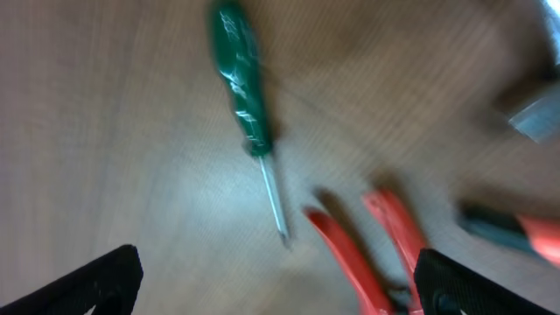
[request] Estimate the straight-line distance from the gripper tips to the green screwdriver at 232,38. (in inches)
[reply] Approximately 3.6 inches.
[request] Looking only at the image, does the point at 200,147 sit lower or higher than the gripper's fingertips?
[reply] The point at 200,147 is higher in the image.
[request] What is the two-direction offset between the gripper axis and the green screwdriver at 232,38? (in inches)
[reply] To center the green screwdriver at 232,38 on the tool axis, the gripper moves 0.8 inches left and 2.6 inches up.
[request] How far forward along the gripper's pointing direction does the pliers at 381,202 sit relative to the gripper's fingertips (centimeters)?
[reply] I'd say 4.1 centimeters.
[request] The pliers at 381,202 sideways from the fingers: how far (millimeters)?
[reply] 49 millimeters right to line up with the pliers at 381,202.
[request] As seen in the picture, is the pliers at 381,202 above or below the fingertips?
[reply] In the picture, the pliers at 381,202 is above the fingertips.
